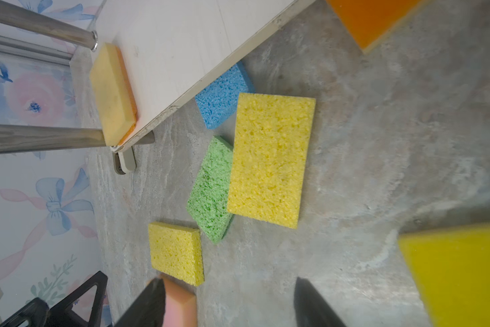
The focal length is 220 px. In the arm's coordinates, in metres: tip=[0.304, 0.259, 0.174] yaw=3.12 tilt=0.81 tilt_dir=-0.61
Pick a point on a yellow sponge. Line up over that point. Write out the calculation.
Yellow sponge: pixel (270, 159)
Where the gripper would land: (335, 211)
Error right in the picture ~ -0.055 m
Error up in the picture ~ 0.047 m
Picture right, in the arm's axes = (cos(yaw), sin(yaw)) = (cos(3.12), sin(3.12)) = (-1.000, 0.022)
Picture up, in the arm's axes = (-sin(yaw), cos(yaw)) = (-0.022, -1.000)
Move = error right * picture right + error up * picture up = -0.055 * (-1.000, 0.022) + 0.047 * (-0.022, -1.000) = (0.054, -0.048) m
Target = tip + move = (0.304, 0.259) + (0.054, -0.048) = (0.358, 0.211) m
Distance to move = sqrt(0.054**2 + (-0.048)**2) = 0.072 m
Already lined up (within 0.02 m)? 0.072 >= 0.02, so no
